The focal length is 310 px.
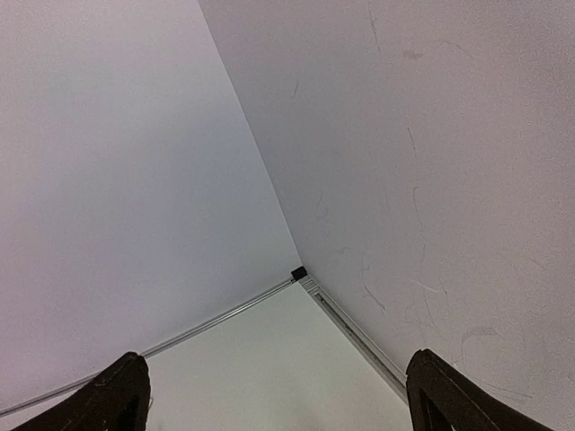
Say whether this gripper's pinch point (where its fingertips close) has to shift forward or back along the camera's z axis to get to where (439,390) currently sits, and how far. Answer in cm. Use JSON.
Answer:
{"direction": "back", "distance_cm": 2.2}

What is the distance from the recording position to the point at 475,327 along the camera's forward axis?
0.666ft

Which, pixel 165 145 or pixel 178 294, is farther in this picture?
pixel 178 294

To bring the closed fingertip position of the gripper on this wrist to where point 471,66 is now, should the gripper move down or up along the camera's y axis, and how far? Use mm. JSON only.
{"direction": "up", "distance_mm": 124}

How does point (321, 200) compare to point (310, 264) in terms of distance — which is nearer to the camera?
point (321, 200)

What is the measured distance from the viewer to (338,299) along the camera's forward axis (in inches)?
20.10

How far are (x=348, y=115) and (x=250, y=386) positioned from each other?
41.3 centimetres

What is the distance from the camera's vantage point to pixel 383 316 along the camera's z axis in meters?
0.365

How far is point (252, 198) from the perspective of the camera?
23.51 inches

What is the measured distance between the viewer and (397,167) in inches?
8.67

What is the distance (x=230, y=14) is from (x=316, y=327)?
0.506 m

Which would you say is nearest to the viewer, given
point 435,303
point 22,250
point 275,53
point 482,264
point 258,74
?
point 482,264

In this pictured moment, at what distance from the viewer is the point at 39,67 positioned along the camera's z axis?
0.381m

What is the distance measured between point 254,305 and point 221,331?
88mm

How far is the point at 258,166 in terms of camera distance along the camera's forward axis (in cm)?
58.2

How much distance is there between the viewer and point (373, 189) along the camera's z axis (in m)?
0.269

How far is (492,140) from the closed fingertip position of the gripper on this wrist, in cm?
14.3

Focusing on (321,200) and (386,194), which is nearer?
(386,194)

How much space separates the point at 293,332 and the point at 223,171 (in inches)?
12.44

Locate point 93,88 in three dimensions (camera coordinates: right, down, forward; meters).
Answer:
(-0.321, -0.219, 0.434)

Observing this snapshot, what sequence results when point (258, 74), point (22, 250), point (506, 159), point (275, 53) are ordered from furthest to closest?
point (22, 250) → point (258, 74) → point (275, 53) → point (506, 159)

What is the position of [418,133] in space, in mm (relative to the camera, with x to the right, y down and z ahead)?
(88, -53, 181)

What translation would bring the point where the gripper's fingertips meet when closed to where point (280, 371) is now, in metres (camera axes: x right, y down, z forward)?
(-0.003, 0.193, 0.352)

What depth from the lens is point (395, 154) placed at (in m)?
0.215

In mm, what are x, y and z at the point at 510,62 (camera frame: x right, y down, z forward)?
(100, -67, 98)

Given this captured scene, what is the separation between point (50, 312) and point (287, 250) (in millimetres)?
537

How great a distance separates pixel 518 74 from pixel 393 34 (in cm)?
8.2
